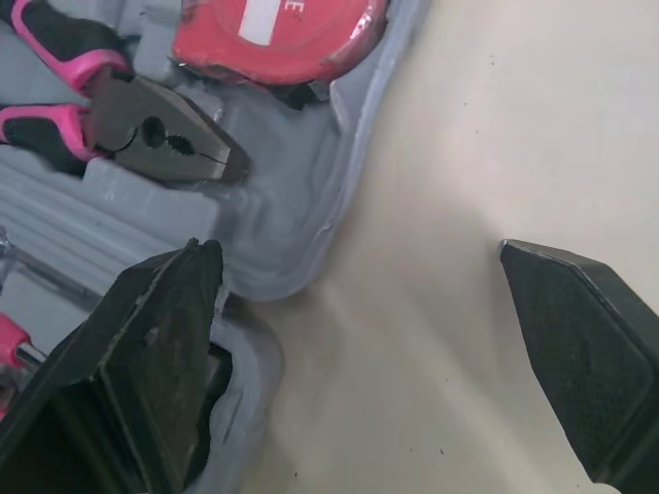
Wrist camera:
Q1. Could you tell me how far apart the red tape measure located at column 278, row 35 and the spot at pixel column 401, row 340 really are?
A1. 8.4 centimeters

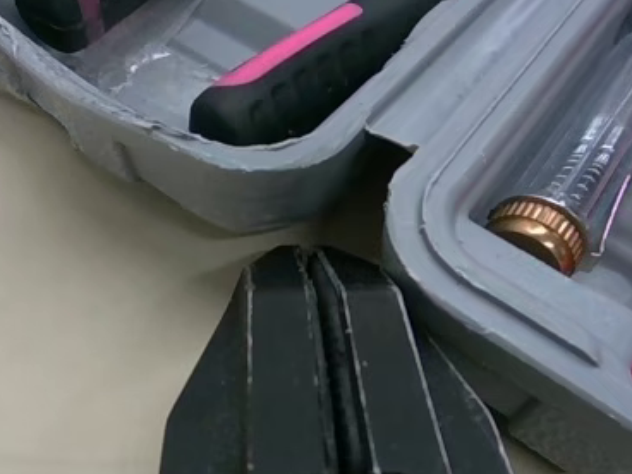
Q2. Could you tell me how far apart the spot at pixel column 86, row 311 and the spot at pixel column 382, row 90 really are?
A2. 5.4 centimeters

